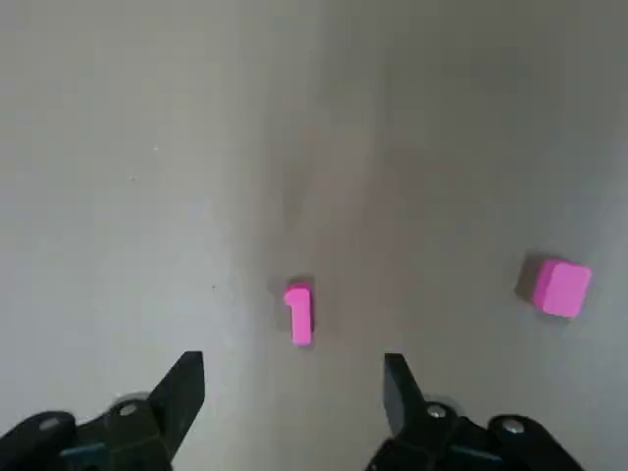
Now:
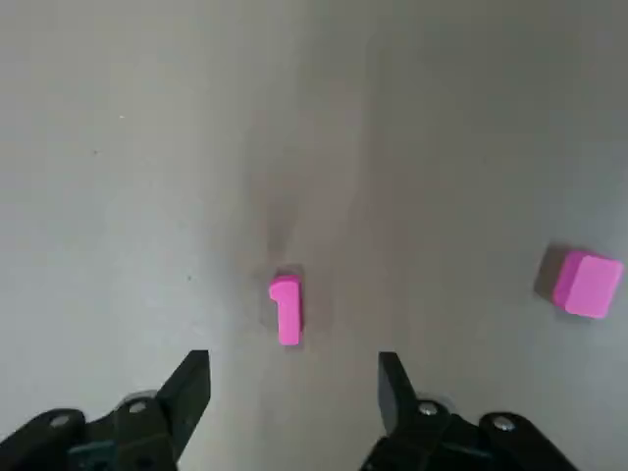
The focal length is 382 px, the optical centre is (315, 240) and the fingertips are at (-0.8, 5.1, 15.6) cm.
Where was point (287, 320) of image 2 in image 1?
[300, 324]
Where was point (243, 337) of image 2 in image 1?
[260, 340]
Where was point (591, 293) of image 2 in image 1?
[565, 296]
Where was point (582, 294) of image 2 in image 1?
[557, 297]
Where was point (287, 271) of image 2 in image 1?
[300, 279]
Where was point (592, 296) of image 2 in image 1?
[566, 299]
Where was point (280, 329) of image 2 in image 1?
[293, 332]
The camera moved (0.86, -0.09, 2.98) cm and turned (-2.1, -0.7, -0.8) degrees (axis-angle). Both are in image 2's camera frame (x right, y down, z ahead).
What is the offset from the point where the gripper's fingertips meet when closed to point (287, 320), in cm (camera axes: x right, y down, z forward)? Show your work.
Match in image 1: (300, 324)
Lens distortion: small
Without the rotation = (300, 324) rotated by (2.1, 0.7, 0.8) degrees = (304, 309)
Parallax in x = 304 − 287 = 17 px
Pixels from centre = 304 − 315 = -11 px
Depth = (focal length × move right − pixels from centre × move ahead) / parallax = (382 × 0.86 − (-11) × 2.98) / 17 = (328.52 − (-32.78)) / 17 = 361.3 / 17 = 21.3 cm
Right of the camera = (x − centre x) × depth / focal length = (287 − 315) × 21.3 / 382 = -1.6 cm
Down from the camera = (y − centre y) × depth / focal length = (320 − 240) × 21.3 / 382 = 4.5 cm
From the fingertips = (right, down, depth) − fingertips = (-1.6, 4.5, 21.3) − (-0.8, 5.1, 15.6) = (-0.8, -0.6, 5.7) cm
Between the fingers? no
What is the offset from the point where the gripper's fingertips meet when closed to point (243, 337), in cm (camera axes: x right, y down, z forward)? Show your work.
Match in image 1: (260, 340)
Lens distortion: small
Without the rotation = (260, 340) rotated by (2.1, 0.7, 0.8) degrees = (264, 324)
Parallax in x = 264 − 243 = 21 px
Pixels from centre = 264 − 315 = -51 px
Depth = (focal length × move right − pixels from centre × move ahead) / parallax = (382 × 0.86 − (-51) × 2.98) / 21 = (328.52 − (-151.98)) / 21 = 480.5 / 21 = 22.9 cm
Right of the camera = (x − centre x) × depth / focal length = (243 − 315) × 22.9 / 382 = -4.3 cm
Down from the camera = (y − centre y) × depth / focal length = (337 − 240) × 22.9 / 382 = 5.8 cm
From the fingertips = (right, down, depth) − fingertips = (-4.3, 5.8, 22.9) − (-0.8, 5.1, 15.6) = (-3.5, 0.7, 7.3) cm
Between the fingers? no
